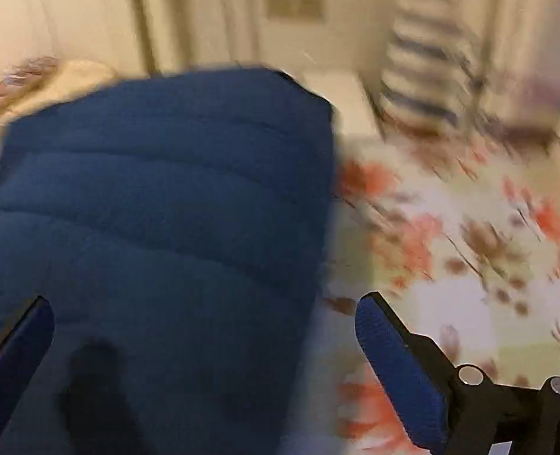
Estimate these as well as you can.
[INFO] camera-to-navy padded jacket at (156,220) distance (m): 0.153
[INFO] distance camera to the spot at pixel (102,22) (m): 0.895
[INFO] the spot at pixel (243,85) distance to camera (m): 0.256
[INFO] nearer to lens (the spot at pixel (329,443) / the spot at pixel (37,213)): spot at pixel (37,213)
